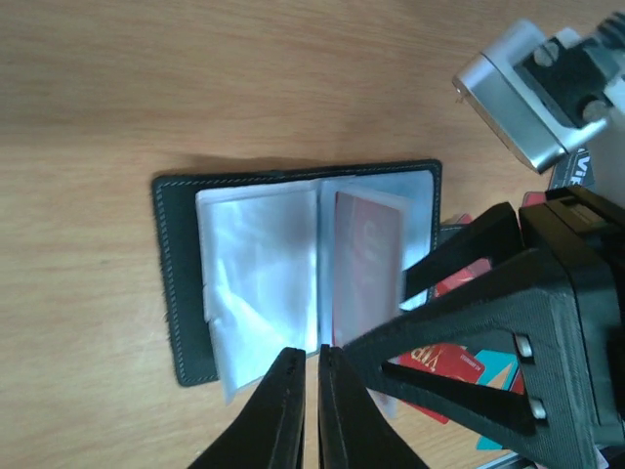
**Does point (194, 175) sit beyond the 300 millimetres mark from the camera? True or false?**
False.

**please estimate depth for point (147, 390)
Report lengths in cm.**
18.4 centimetres.

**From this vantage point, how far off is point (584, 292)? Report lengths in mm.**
92 millimetres.

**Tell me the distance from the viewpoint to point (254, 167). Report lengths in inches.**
7.0 inches.

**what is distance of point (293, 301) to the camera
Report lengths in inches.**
7.7 inches.

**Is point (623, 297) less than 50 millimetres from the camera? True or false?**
False.

